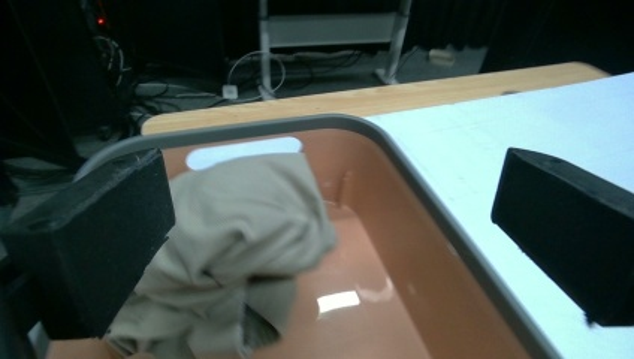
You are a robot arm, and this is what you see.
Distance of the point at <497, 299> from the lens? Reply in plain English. 15.2 cm, roughly.
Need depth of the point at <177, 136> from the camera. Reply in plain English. I'd estimate 21.6 cm.
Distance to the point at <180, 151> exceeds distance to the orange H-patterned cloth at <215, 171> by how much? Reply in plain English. I can't tell, because I don't see any orange H-patterned cloth.
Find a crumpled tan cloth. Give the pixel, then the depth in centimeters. <239, 240>, 15.0 cm
